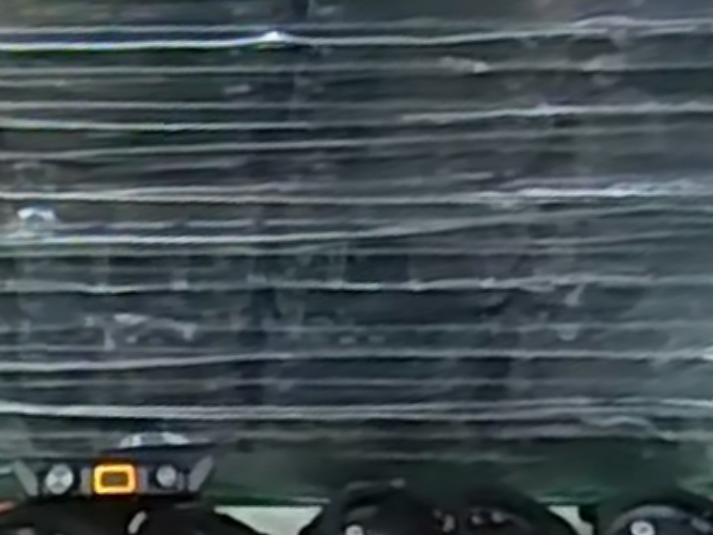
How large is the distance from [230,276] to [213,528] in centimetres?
7.6

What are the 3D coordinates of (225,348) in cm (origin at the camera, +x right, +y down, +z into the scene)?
(-3.7, 2.3, 40.1)

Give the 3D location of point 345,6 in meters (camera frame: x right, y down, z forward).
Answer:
(-0.003, -0.058, 0.320)

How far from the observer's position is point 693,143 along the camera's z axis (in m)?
0.36

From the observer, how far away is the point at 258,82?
33.4 centimetres

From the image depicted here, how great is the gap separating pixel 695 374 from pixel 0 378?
194mm

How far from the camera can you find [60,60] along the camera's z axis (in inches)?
12.44

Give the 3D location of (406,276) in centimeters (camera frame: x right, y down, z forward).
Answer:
(1.2, 0.2, 38.8)

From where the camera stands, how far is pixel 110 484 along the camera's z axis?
14.62 inches

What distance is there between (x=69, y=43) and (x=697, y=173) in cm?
15.8

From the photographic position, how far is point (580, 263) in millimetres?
386

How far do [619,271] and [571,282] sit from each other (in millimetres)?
13

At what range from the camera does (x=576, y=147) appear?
1.171 feet

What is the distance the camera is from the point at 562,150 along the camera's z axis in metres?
0.36

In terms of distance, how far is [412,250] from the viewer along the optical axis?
0.38m

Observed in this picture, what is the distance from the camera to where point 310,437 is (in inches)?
17.28
